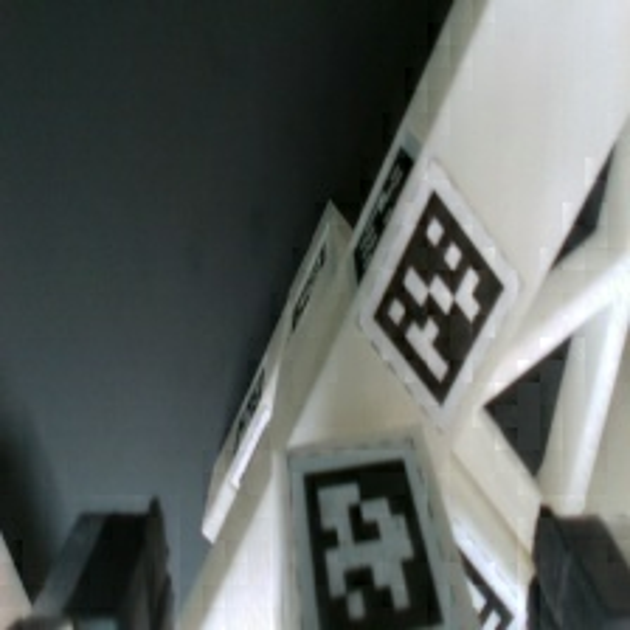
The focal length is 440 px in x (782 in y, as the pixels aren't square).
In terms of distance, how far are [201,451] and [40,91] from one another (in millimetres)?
110

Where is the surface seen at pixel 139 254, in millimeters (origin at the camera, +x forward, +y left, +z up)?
(195, 79, 14)

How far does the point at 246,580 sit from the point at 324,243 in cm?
8.1

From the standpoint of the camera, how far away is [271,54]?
0.18 metres

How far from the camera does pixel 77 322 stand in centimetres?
20.1

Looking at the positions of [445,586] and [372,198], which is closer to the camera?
[445,586]

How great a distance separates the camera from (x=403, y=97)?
0.602ft

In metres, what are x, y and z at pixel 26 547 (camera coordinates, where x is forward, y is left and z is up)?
(0.221, 0.146, -0.066)

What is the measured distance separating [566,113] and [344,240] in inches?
3.31

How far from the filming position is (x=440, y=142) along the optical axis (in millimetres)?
90

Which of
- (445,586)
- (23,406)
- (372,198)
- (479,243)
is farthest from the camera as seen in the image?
(23,406)

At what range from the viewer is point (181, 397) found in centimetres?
20.7

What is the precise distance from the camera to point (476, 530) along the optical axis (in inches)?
4.39

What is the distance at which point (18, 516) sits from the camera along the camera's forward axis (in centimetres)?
21.8

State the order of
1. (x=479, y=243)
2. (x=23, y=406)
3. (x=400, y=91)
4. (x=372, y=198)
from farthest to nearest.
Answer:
(x=23, y=406) > (x=400, y=91) > (x=372, y=198) > (x=479, y=243)

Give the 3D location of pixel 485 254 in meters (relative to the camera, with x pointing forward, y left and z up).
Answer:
(0.094, -0.035, 0.007)

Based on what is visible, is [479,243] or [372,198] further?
[372,198]

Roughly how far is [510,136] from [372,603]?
58mm

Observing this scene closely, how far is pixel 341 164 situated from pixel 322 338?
88 millimetres

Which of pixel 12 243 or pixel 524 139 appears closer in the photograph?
pixel 524 139

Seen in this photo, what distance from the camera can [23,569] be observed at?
8.78 inches

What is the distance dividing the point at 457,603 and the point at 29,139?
0.20 meters

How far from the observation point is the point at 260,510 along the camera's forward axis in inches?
4.09
